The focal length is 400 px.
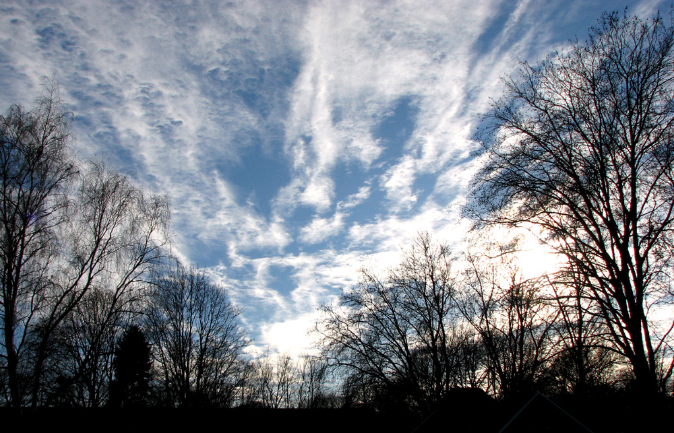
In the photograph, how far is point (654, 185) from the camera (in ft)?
32.2

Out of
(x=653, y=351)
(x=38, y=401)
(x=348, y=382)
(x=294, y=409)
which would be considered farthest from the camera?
(x=294, y=409)

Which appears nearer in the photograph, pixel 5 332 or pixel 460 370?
pixel 5 332

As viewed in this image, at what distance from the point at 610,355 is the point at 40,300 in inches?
806

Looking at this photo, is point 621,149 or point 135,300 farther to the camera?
point 135,300

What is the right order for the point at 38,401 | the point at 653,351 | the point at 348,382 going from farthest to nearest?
the point at 348,382 → the point at 38,401 → the point at 653,351

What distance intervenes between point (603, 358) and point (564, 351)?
790 cm

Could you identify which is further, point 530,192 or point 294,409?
point 294,409

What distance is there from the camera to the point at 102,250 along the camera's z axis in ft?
45.6

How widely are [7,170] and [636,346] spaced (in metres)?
17.7

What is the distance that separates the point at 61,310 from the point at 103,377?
12066mm

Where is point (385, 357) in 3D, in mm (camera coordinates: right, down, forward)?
(2491, 7315, 20656)

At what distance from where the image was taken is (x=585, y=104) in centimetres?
1073

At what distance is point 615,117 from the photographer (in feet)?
33.9

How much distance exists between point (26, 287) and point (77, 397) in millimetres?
8901

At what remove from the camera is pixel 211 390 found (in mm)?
23891

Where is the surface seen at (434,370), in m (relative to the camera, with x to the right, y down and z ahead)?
(5.08, 8.01, 20.84)

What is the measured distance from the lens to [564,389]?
18.8 m

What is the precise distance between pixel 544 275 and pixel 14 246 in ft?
49.0

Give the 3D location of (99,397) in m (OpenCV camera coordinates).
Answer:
(-12.26, 9.36, 20.62)

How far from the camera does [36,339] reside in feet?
39.5

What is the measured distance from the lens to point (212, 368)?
23.3m

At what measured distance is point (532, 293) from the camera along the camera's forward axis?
10.3 m
